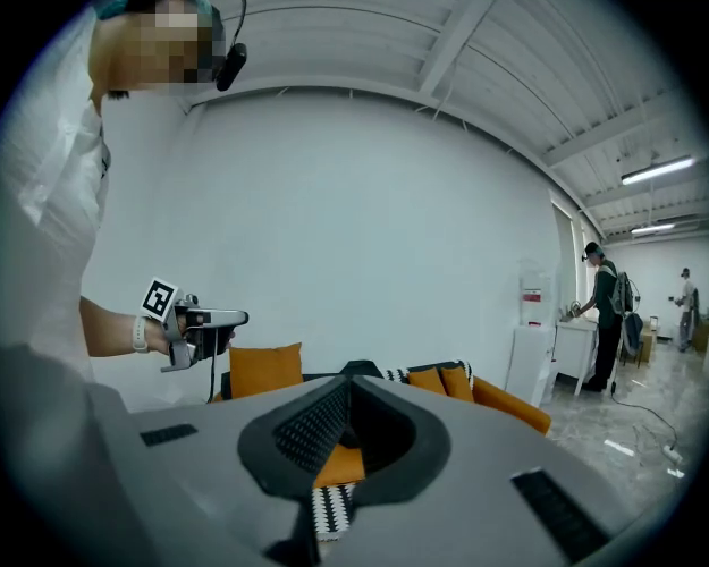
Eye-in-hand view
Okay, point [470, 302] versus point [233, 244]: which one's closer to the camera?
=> Point [233, 244]
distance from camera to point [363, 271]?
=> 0.950 metres
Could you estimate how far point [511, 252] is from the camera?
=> 1.136 metres
